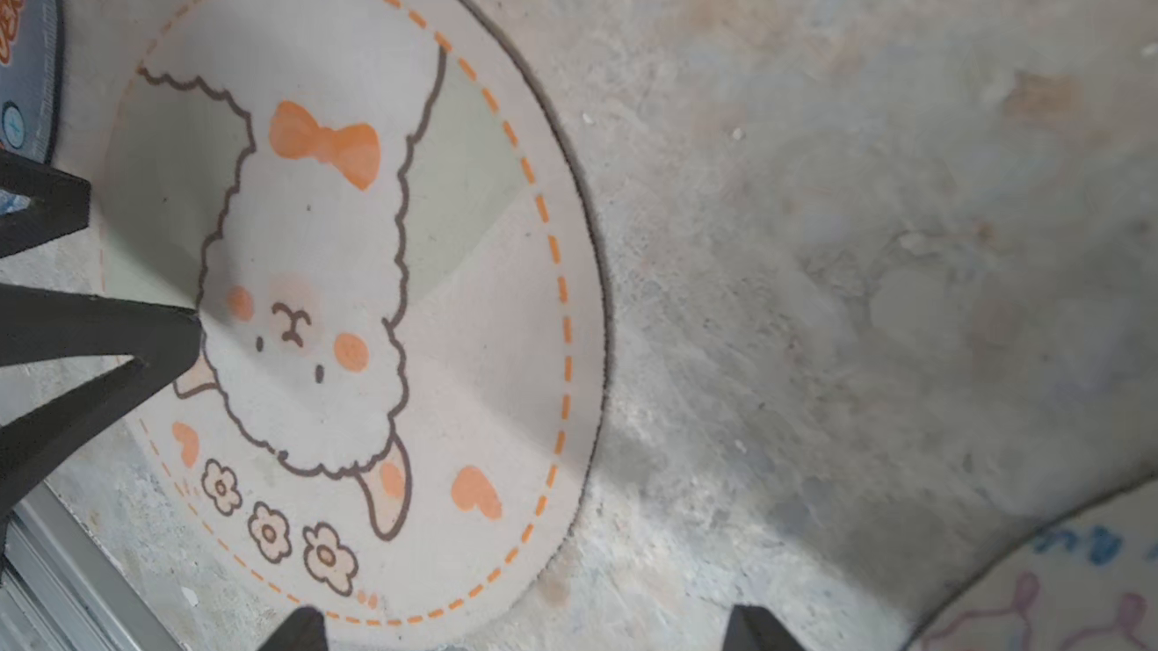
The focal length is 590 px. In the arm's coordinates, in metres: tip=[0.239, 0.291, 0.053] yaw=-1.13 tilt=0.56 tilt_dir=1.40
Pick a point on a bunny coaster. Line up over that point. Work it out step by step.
Bunny coaster: pixel (336, 188)
Where the gripper would land: (616, 505)
Offset right in the picture ≈ -0.078 m
Offset up in the picture ≈ 0.064 m
Picture right, in the arm's axes = (cos(yaw), sin(yaw)) = (cos(-1.13), sin(-1.13)) = (0.427, -0.904)
Picture up, in the arm's axes = (-sin(yaw), cos(yaw)) = (0.904, 0.427)
Move = offset right × picture right + offset up × picture up = -0.078 × (0.427, -0.904) + 0.064 × (0.904, 0.427) = (0.025, 0.098) m
New position = tip + move = (0.239, 0.291) + (0.025, 0.098) = (0.264, 0.389) m
Length of the move = √(0.025² + 0.098²) = 0.101 m
Already lined up (within 0.02 m)? 0.101 ≥ 0.02, so no
